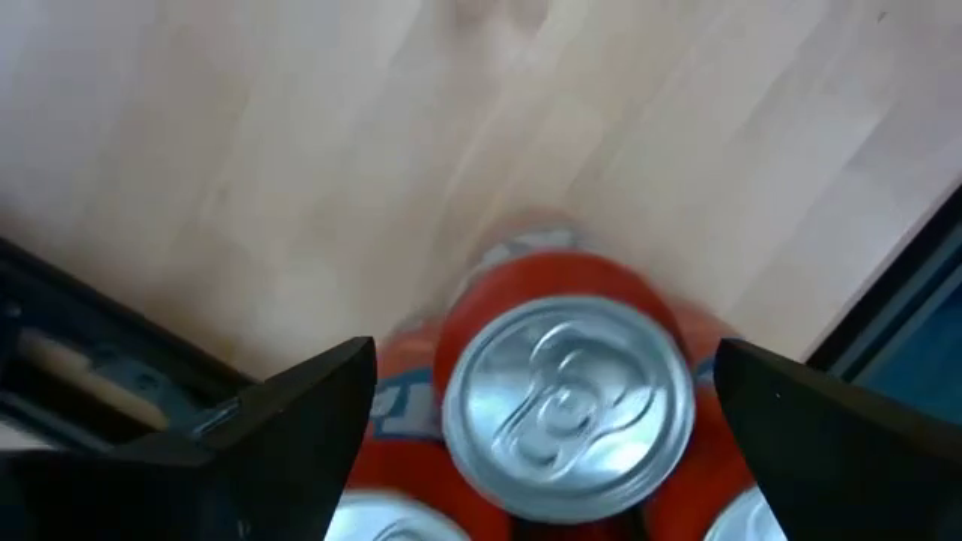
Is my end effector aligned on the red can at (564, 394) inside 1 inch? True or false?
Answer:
true
